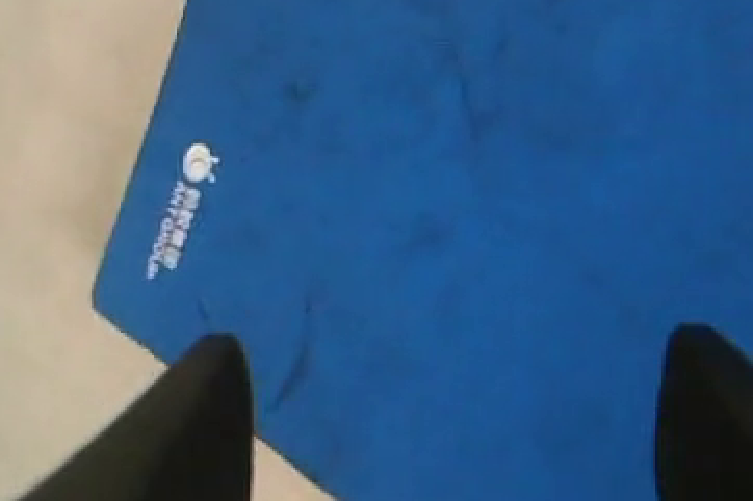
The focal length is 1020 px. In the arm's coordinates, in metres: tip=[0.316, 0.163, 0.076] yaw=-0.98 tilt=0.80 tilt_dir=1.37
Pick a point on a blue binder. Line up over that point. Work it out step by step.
Blue binder: pixel (543, 80)
Going straight down, the gripper lands at: (682, 379)
Error right in the image ≈ -0.025 m
Error up in the image ≈ 0.056 m
Image right, in the arm's axes = (cos(yaw), sin(yaw)) = (cos(-0.98), sin(-0.98)) = (0.557, -0.830)
Image up, in the arm's axes = (-sin(yaw), cos(yaw)) = (0.830, 0.557)
Move = error right * image right + error up * image up = -0.025 * (0.557, -0.830) + 0.056 * (0.830, 0.557) = (0.033, 0.052) m
Goal = tip + move = (0.316, 0.163) + (0.033, 0.052) = (0.349, 0.215) m
Length of the move = sqrt(0.033^2 + 0.052^2) = 0.062 m
Lined up already (within 0.02 m)? 0.062 >= 0.02, so no
